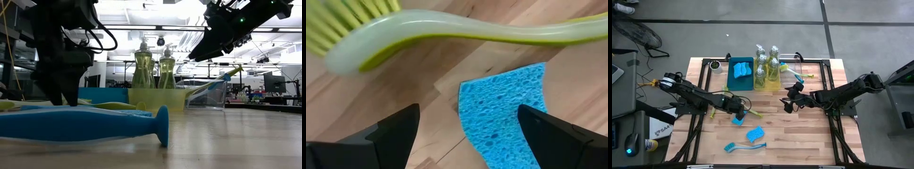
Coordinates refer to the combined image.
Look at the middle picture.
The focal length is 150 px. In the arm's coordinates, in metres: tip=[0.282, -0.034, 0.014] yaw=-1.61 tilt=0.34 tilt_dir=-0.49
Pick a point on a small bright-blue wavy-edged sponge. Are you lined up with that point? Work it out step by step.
Small bright-blue wavy-edged sponge: at (504, 112)
Going straight down, the gripper lands at: (471, 112)
Gap right in the picture: about 0.021 m
Gap up in the picture: about 0.000 m
Picture right, in the arm's axes = (cos(yaw), sin(yaw)) = (cos(-1.61), sin(-1.61)) = (-0.039, -0.999)
Picture up, in the arm's axes = (-sin(yaw), cos(yaw)) = (0.999, -0.039)
Move = gap right * picture right + gap up * picture up = 0.021 * (-0.039, -0.999) + 0.000 * (0.999, -0.039) = (-0.001, -0.021) m
New position = tip + move = (0.282, -0.034) + (-0.001, -0.021) = (0.281, -0.055) m
Length of the move = sqrt((-0.001)^2 + (-0.021)^2) = 0.021 m
Lined up (within 0.02 m)? 0.021 >= 0.02, so no
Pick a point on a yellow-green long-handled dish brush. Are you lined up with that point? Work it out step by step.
Yellow-green long-handled dish brush: at (447, 32)
Going straight down, the gripper lands at: (471, 112)
Gap right in the picture: about -0.018 m
Gap up in the picture: about 0.052 m
Picture right, in the arm's axes = (cos(yaw), sin(yaw)) = (cos(-1.61), sin(-1.61)) = (-0.039, -0.999)
Picture up, in the arm's axes = (-sin(yaw), cos(yaw)) = (0.999, -0.039)
Move = gap right * picture right + gap up * picture up = -0.018 * (-0.039, -0.999) + 0.052 * (0.999, -0.039) = (0.053, 0.016) m
New position = tip + move = (0.282, -0.034) + (0.053, 0.016) = (0.335, -0.018) m
Length of the move = sqrt(0.053^2 + 0.016^2) = 0.055 m
Lined up (within 0.02 m)? 0.055 >= 0.02, so no
